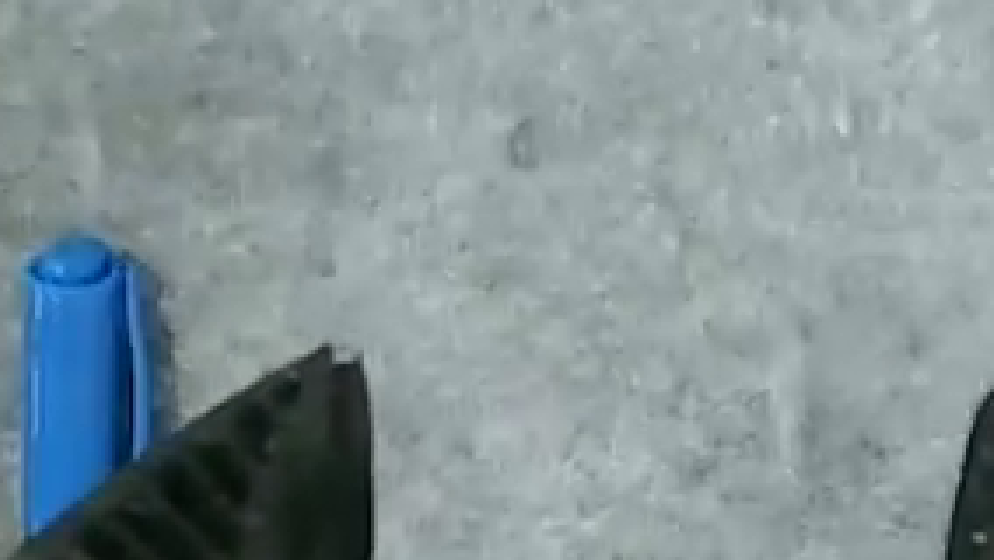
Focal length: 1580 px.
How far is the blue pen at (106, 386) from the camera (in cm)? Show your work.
True size ≈ 1.5 cm
Endpoints: (26, 386), (152, 386)
Size in pixels = 152 - 26 = 126 px
Distance from the camera = focal length × true size / size in pixels = 1580 × 1.5 / 126 = 18.8 cm
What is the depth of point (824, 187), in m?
0.189
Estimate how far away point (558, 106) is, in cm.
18.7
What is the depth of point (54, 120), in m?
0.191
